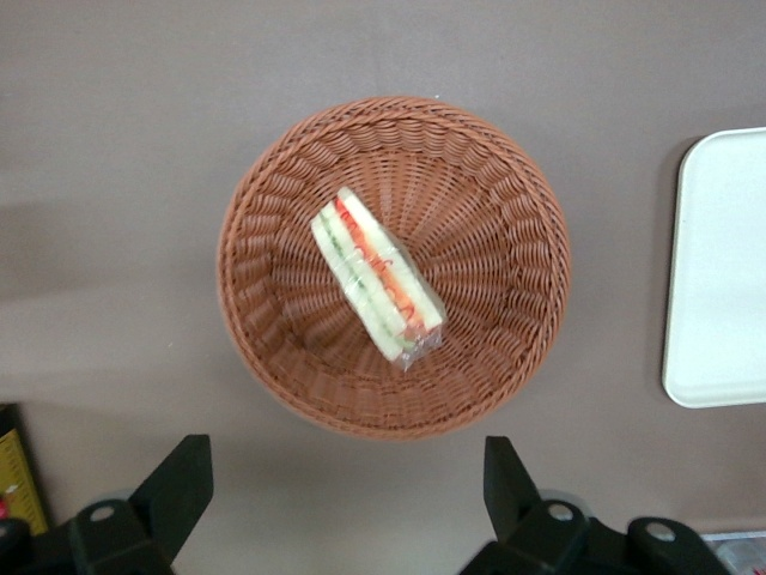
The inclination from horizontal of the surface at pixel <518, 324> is 61 deg.
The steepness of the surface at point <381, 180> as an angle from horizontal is 7 deg.
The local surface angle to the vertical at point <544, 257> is 25 deg.
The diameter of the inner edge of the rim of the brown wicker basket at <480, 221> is 27.3cm.
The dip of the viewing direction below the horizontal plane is 75 deg.
